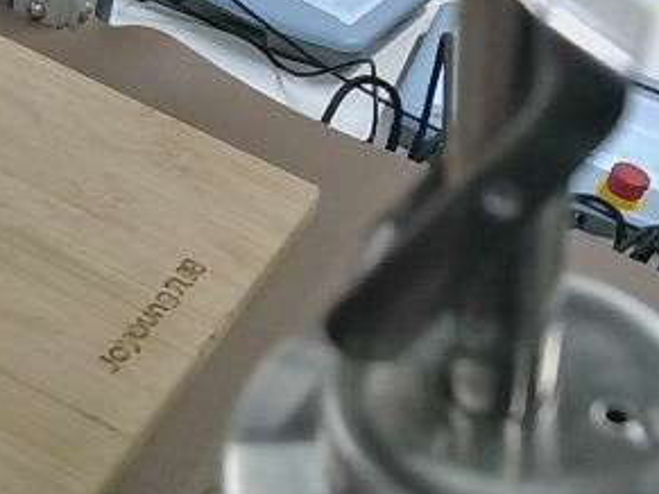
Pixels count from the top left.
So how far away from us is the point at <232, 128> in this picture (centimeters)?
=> Around 52.8 cm.
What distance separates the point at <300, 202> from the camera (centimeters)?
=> 47.4 cm.
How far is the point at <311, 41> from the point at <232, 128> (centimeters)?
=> Straight line: 26.2 cm.
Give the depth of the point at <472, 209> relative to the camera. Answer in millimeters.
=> Looks like 129 mm.
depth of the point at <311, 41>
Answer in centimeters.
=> The camera is 77.0 cm from the point at <311, 41>.
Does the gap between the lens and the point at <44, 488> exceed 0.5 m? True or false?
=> false
